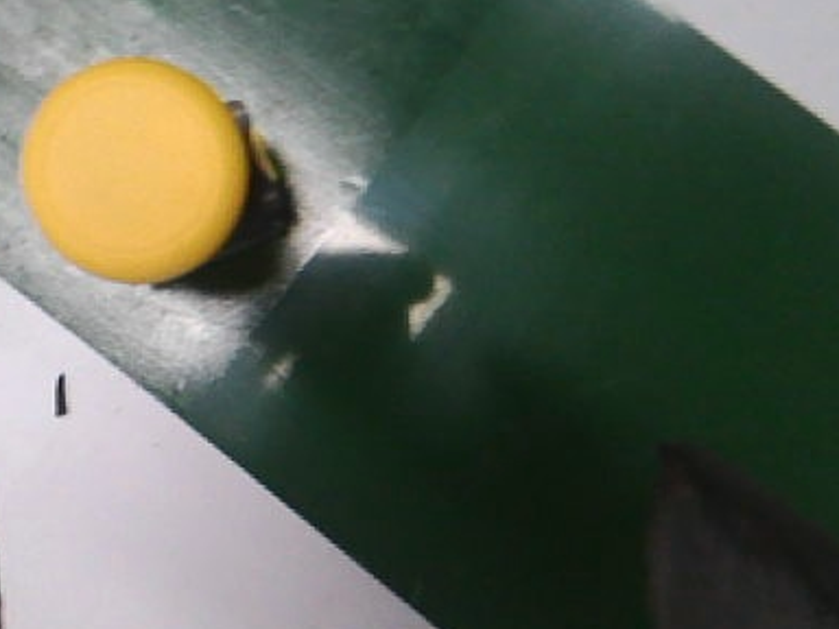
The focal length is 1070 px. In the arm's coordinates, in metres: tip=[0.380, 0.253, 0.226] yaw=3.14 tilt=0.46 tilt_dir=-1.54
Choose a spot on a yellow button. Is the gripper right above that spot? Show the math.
Yellow button: at (134, 156)
Spot straight below the gripper: (349, 448)
Gap right in the image ≈ -0.029 m
Gap up in the image ≈ 0.050 m
Image right, in the arm's axes = (cos(yaw), sin(yaw)) = (cos(3.14), sin(3.14)) = (-1.000, 0.002)
Image up, in the arm's axes = (-sin(yaw), cos(yaw)) = (-0.002, -1.000)
Move = gap right · image right + gap up · image up = -0.029 · (-1.000, 0.002) + 0.050 · (-0.002, -1.000) = (0.029, -0.050) m
Target = tip + move = (0.380, 0.253) + (0.029, -0.050) = (0.409, 0.203) m
Length of the move = √(0.029² + (-0.050)²) = 0.058 m
Lined up (within 0.02 m)? 0.058 ≥ 0.02, so no
